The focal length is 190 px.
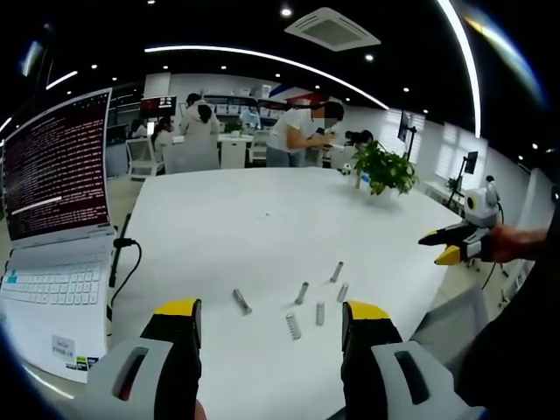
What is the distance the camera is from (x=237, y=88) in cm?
480.9

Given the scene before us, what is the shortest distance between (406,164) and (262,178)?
2.603 ft

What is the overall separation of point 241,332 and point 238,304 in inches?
2.44

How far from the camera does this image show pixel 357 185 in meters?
1.095

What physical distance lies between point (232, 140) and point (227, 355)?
9.939 feet

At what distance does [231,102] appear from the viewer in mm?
4680

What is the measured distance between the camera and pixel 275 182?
1004 mm

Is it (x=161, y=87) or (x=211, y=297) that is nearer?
(x=211, y=297)

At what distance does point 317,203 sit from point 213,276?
57.8cm

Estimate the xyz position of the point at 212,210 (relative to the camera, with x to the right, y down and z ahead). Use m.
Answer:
(-0.231, -0.029, 0.643)

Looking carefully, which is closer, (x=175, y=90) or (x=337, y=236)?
(x=337, y=236)

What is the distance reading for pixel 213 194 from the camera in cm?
76.6

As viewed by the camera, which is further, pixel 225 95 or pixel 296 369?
pixel 225 95

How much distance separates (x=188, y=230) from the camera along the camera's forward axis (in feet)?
1.700

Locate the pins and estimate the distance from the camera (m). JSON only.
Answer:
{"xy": [303, 292], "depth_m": 0.332}

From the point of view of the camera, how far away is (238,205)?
2.303 ft

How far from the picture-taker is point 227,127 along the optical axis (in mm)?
3425

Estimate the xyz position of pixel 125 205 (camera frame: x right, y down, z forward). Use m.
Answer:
(-2.211, -0.193, 2.059)
